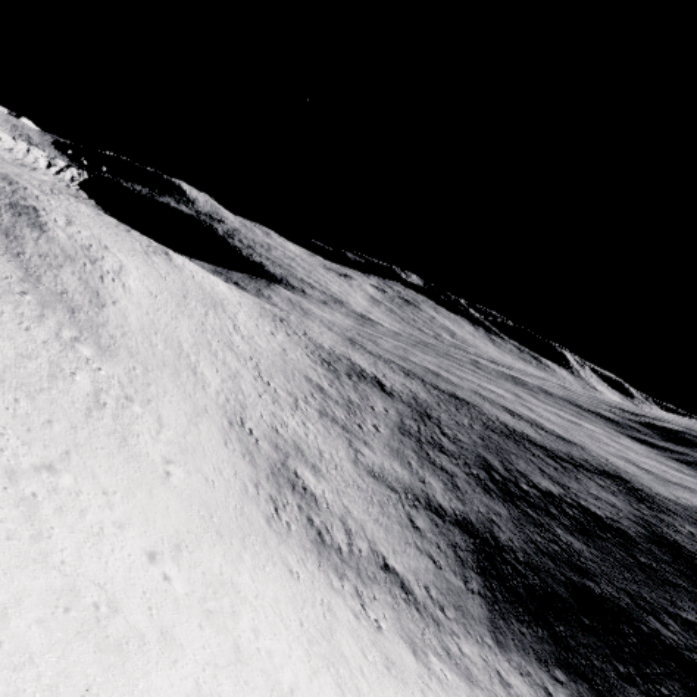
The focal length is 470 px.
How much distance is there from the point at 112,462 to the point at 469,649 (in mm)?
25712

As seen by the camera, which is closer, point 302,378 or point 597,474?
point 302,378

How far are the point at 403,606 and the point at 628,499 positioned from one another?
53093 millimetres

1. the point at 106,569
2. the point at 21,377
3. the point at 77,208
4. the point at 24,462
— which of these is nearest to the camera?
the point at 106,569

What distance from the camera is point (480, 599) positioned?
1434 inches

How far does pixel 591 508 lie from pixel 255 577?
53.6 m

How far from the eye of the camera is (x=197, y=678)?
479 inches

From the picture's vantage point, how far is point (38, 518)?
13505 mm

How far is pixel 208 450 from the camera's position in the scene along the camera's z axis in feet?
98.0

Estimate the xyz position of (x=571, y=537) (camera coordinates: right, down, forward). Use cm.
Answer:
(2412, 2070, 5115)

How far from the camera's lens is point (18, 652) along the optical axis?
8.65m

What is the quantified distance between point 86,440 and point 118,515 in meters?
4.78

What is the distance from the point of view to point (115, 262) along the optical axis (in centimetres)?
4108

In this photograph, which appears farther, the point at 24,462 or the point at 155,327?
the point at 155,327

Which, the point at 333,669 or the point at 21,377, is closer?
the point at 333,669

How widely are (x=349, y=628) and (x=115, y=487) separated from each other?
565 inches

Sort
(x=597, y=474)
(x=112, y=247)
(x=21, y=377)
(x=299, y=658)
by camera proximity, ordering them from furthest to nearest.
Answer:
(x=597, y=474), (x=112, y=247), (x=21, y=377), (x=299, y=658)

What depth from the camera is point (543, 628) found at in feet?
119

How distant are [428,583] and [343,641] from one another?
545 inches

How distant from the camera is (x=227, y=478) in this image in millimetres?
28950

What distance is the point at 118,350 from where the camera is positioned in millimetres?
30692

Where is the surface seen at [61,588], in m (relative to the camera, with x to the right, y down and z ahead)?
(-7.30, 6.12, 11.40)

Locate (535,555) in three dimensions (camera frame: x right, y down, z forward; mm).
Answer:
(18085, 20152, 45386)
